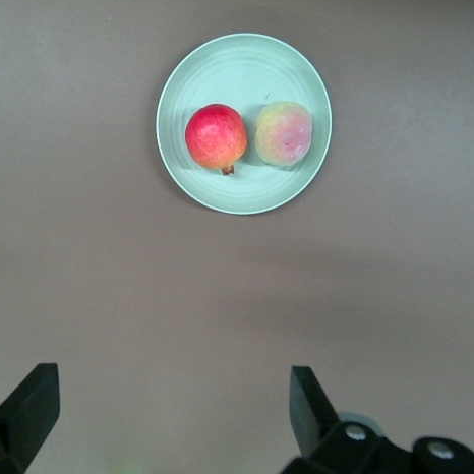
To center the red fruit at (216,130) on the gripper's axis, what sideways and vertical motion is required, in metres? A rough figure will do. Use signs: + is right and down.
0.03, -0.14
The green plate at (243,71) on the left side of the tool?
No
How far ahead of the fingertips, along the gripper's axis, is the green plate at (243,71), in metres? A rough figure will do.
0.37
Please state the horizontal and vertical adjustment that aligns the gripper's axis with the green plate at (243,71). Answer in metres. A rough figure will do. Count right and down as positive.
0.07, -0.23
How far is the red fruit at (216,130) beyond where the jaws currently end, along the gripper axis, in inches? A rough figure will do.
12
